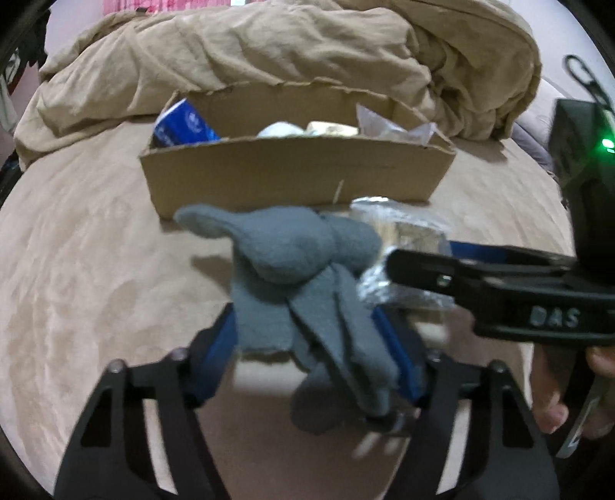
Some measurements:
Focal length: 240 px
Input: Can you tell how far the cardboard box @ 292,173 is from the camera?
A: 12.5 inches
B: 6.1 inches
Output: B
Input: How far is the rumpled tan duvet @ 269,50 from where the picture was taken?
A: 55.2 inches
B: 16.5 inches
C: 9.0 inches
D: 30.2 inches
Output: C
Input: Please report the distance between the lens and the point at 242,346.
A: 4.1 inches
B: 2.2 inches
C: 1.2 inches
Output: A
Input: Does the point at 248,317 appear deeper in the image than the point at 134,245?
A: No
B: Yes
Output: A
Input: How far is the point at 350,292 from where the picture was taken?
A: 4.2 inches
B: 2.1 inches
Output: A
